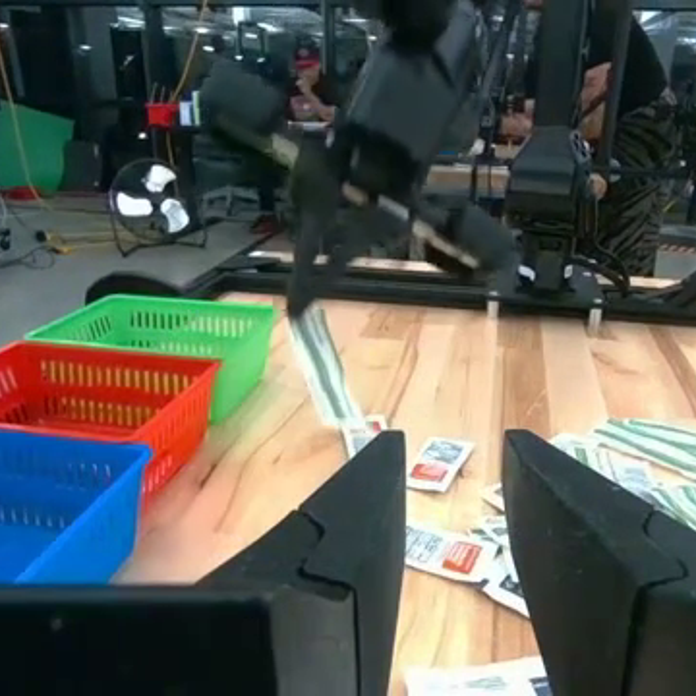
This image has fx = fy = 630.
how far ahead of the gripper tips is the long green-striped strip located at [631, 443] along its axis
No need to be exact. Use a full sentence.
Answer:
Depth-wise, along the approach, the long green-striped strip located at [631, 443] lies in front of the fingers by 0.29 metres.
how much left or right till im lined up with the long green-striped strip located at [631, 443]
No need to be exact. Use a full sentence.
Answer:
To line the gripper up with the long green-striped strip located at [631, 443], it needs to move 0.15 metres to the right.
